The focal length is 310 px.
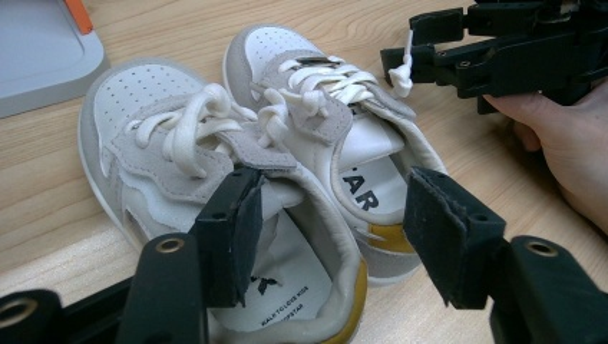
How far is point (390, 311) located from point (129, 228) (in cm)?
12.8

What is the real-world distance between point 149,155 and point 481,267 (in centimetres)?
10.0

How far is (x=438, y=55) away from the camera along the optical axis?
18.6 cm

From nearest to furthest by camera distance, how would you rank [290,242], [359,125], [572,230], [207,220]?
[207,220], [290,242], [359,125], [572,230]

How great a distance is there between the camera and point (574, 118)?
17.8cm

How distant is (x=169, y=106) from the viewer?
12.0cm

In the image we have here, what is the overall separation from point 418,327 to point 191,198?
0.14m

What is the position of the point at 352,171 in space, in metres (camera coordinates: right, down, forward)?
(0.025, -0.001, 0.161)

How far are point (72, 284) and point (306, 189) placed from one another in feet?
0.37

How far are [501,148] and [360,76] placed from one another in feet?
0.52

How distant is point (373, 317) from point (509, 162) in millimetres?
161

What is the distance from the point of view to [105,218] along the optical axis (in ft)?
0.47

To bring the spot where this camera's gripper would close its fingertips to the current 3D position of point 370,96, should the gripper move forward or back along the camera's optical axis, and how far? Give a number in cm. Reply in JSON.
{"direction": "forward", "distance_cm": 2.4}

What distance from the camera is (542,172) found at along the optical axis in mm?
235

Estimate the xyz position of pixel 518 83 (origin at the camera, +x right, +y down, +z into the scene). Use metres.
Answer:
(0.119, -0.049, 0.172)

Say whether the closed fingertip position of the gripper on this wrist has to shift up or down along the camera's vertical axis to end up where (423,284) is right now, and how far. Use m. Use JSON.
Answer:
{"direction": "down", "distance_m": 0.054}

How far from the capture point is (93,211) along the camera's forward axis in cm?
14.5

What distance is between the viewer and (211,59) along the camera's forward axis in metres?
0.20

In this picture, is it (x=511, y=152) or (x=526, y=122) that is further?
(x=511, y=152)

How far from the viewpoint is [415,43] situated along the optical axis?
0.25 m

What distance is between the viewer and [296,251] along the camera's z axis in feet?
0.37

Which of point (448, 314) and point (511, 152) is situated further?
point (511, 152)

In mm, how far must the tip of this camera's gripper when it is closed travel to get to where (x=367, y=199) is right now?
47

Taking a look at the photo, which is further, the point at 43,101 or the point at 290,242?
the point at 43,101

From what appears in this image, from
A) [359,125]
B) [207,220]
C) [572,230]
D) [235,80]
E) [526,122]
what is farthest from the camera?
[572,230]

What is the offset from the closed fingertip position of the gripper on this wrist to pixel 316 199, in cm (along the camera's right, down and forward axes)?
(-0.6, 0.1, -1.7)

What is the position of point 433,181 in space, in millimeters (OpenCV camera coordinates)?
(37, 3, 88)
